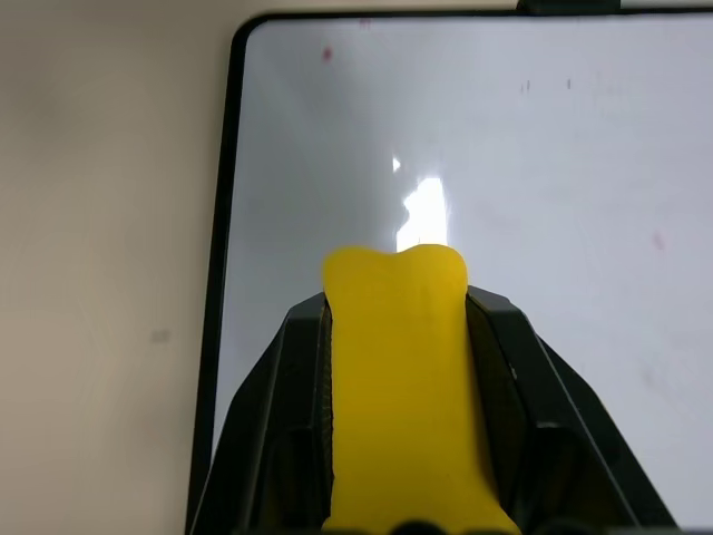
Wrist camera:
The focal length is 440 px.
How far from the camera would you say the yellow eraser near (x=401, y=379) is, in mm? 81
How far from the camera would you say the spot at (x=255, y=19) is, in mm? 143
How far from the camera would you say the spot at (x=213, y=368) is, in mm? 116
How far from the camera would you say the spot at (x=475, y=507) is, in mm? 68
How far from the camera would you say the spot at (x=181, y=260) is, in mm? 122
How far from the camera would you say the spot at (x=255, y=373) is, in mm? 73
